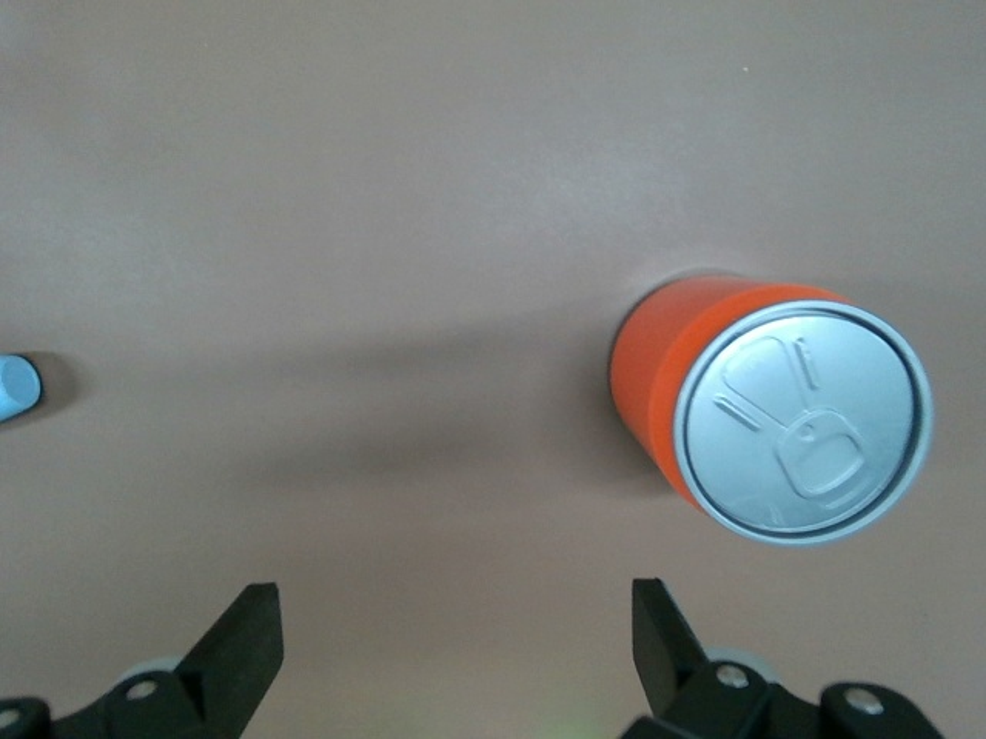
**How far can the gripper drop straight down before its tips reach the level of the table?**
The drop is 0.428 metres.

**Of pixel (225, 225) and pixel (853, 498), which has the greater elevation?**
Pixel (853, 498) is higher.

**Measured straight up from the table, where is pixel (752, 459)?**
Its height is 0.205 metres.

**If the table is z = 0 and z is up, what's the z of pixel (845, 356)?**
Its height is 0.205 metres.

